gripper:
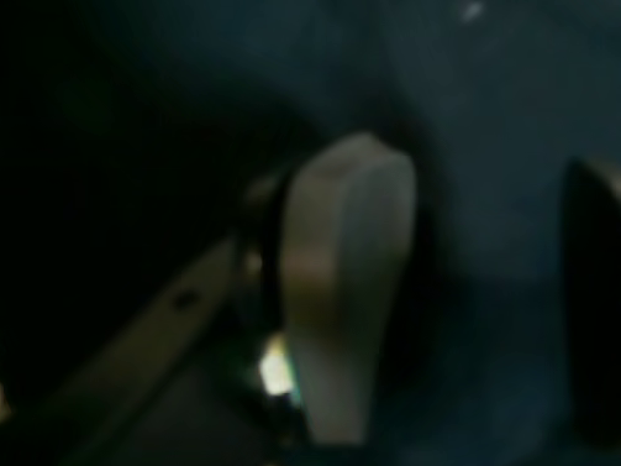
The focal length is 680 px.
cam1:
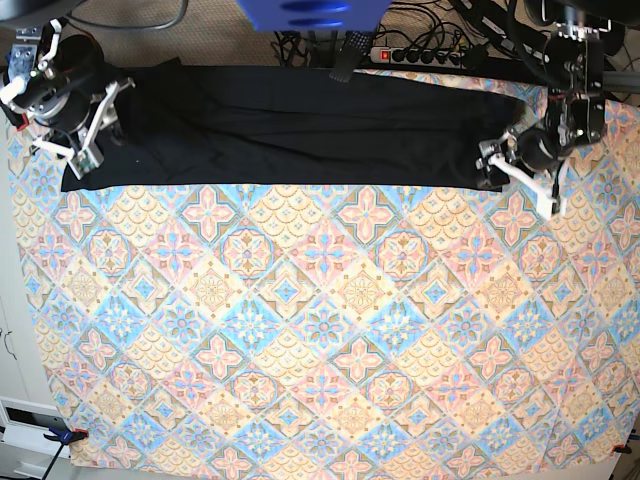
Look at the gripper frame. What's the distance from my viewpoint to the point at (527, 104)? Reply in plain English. Around 17.6 cm.
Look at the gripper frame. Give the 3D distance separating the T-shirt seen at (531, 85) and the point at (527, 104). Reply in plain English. My estimate is 0.5 cm.
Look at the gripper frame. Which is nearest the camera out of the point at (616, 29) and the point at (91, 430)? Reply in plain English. Pretty sure it's the point at (91, 430).
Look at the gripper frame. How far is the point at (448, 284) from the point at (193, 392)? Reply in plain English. Close to 11.6 cm.
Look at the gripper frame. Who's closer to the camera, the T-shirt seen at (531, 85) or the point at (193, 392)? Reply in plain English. That's the point at (193, 392).
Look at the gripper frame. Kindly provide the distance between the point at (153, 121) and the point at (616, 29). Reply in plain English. Straight line: 12.3 cm.
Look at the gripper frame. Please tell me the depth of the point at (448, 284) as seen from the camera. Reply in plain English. I'd estimate 18.4 cm.
